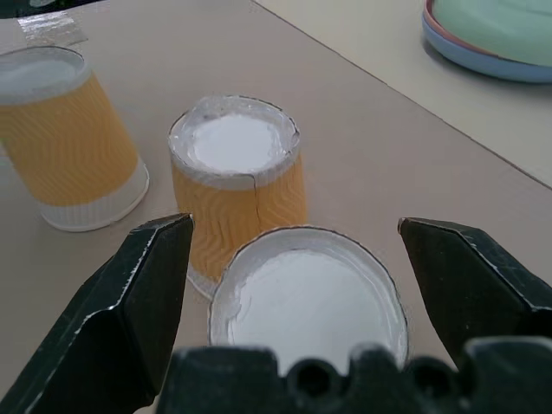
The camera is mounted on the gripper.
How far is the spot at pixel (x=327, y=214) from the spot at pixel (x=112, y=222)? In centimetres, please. approx. 13 cm
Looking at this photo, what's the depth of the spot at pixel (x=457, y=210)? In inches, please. approx. 8 in
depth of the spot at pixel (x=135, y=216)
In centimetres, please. approx. 21 cm
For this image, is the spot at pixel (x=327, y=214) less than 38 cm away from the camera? yes
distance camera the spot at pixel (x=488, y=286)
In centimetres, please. approx. 7 cm
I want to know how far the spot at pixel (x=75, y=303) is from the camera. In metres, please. approx. 0.06 m
